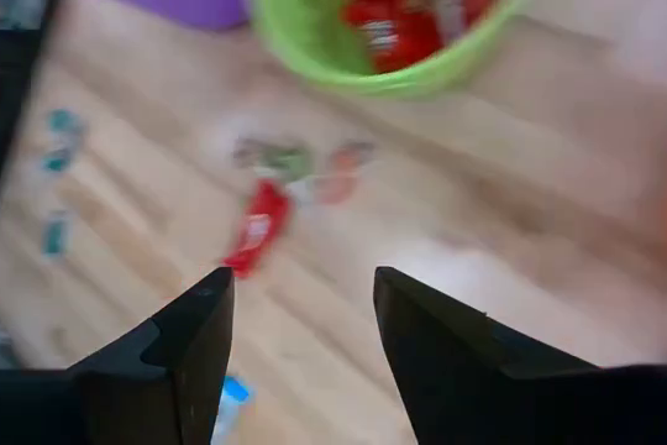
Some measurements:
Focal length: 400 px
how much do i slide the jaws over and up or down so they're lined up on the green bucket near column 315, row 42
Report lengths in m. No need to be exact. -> right: 0.02 metres, up: 0.07 metres
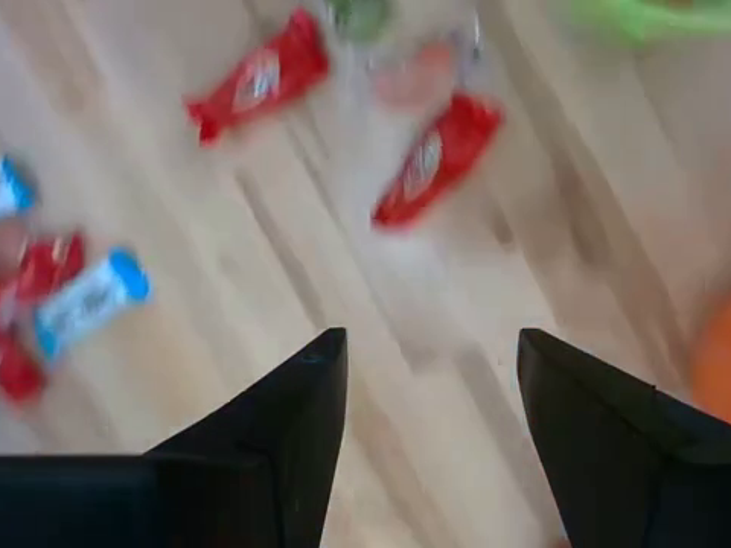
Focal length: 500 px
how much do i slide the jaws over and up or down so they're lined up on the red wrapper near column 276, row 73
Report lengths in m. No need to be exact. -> left: 0.08 metres, up: 0.06 metres
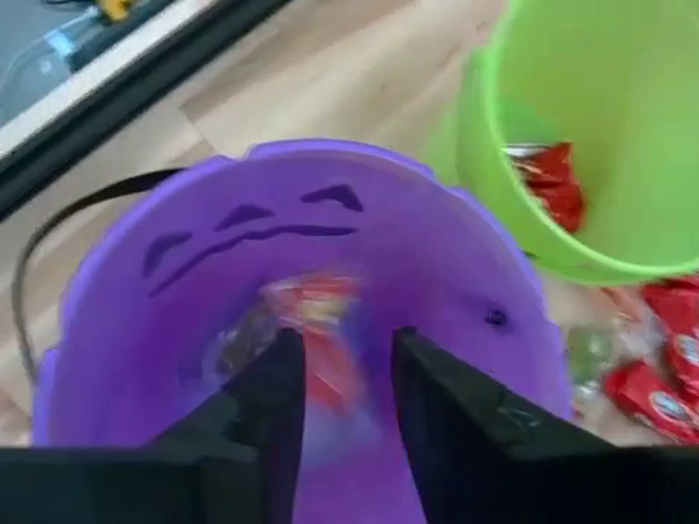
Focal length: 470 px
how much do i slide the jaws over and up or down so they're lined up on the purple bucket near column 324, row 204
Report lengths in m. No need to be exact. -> left: 0.00 metres, up: 0.01 metres
